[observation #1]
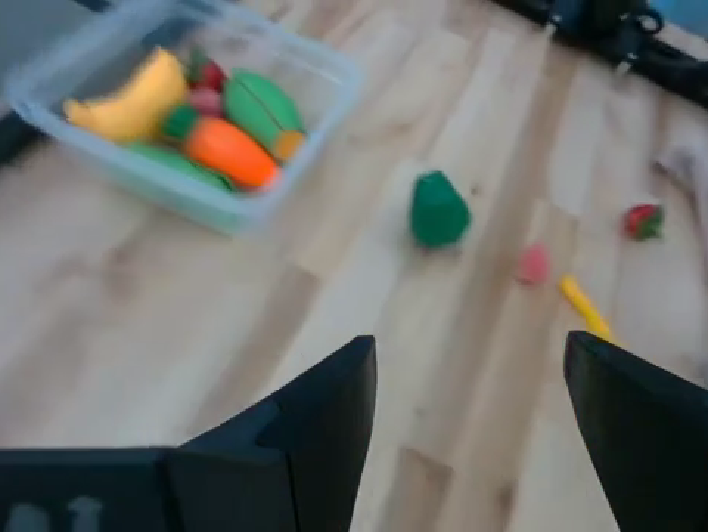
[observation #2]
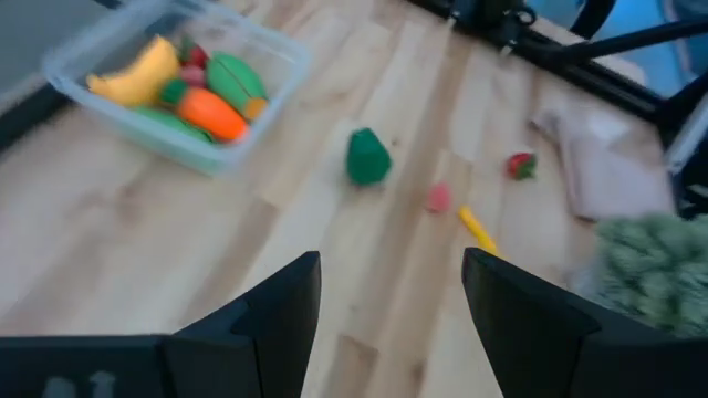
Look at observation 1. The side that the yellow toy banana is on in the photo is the left.
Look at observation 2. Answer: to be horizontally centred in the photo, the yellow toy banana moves right.
